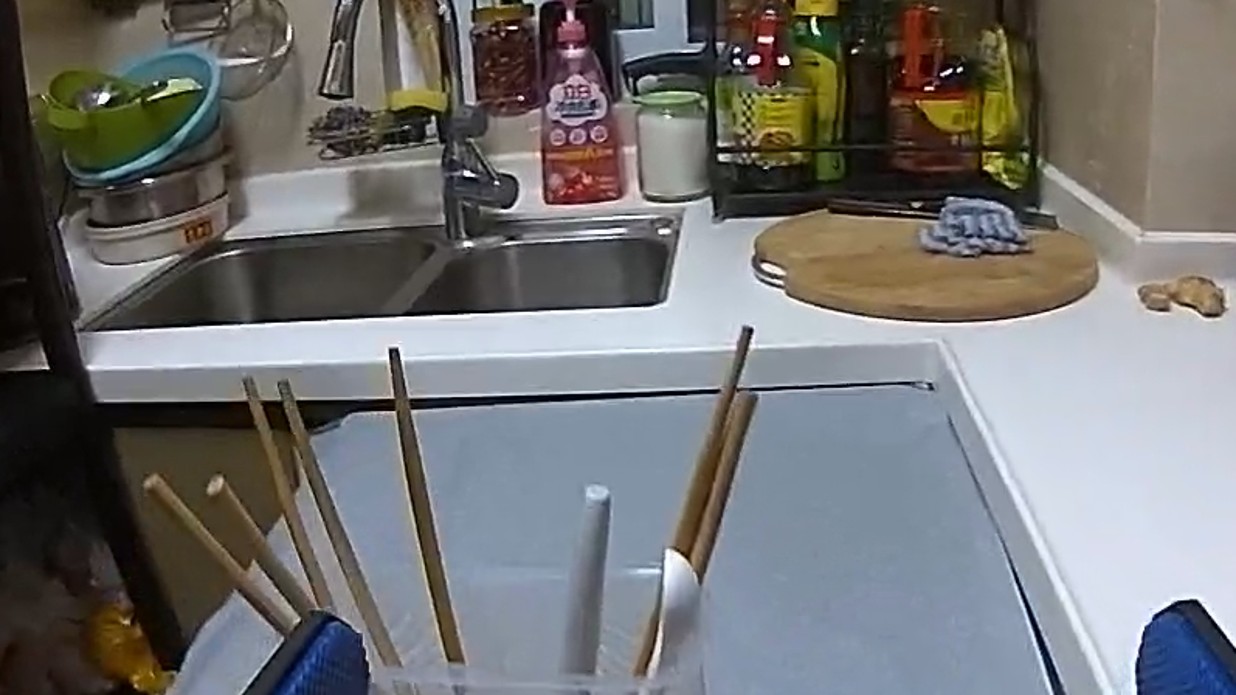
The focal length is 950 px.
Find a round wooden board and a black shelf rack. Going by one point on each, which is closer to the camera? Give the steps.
Round wooden board: pixel (839, 262), depth ≈ 91.1 cm
Black shelf rack: pixel (1011, 11), depth ≈ 114.1 cm
Depths: 91.1 < 114.1
Closer to the camera: round wooden board
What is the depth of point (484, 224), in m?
1.200
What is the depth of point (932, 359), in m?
0.773
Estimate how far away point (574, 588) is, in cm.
30.9
